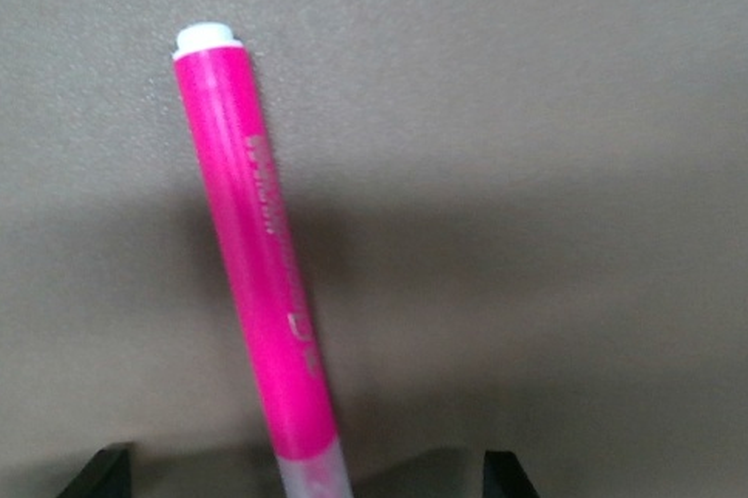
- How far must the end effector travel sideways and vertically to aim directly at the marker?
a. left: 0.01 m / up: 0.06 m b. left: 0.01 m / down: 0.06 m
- a
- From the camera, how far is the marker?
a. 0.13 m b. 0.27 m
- a
